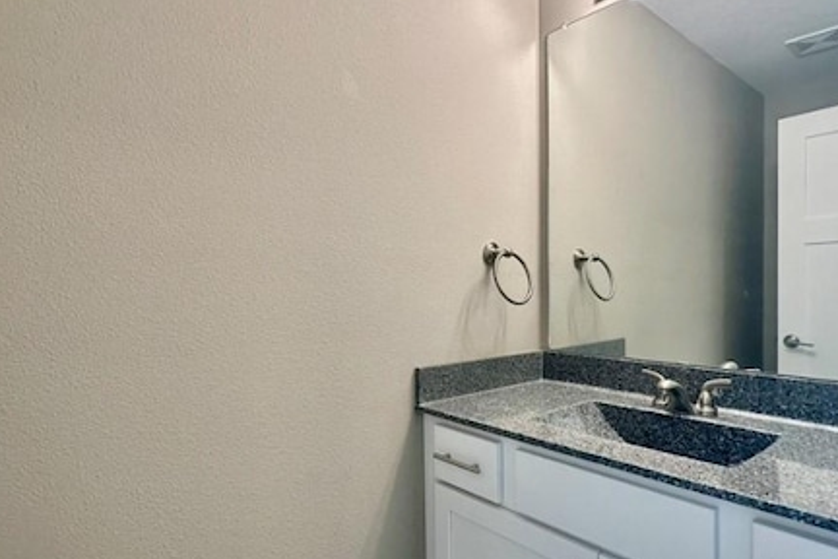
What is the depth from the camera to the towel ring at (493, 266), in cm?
157.5
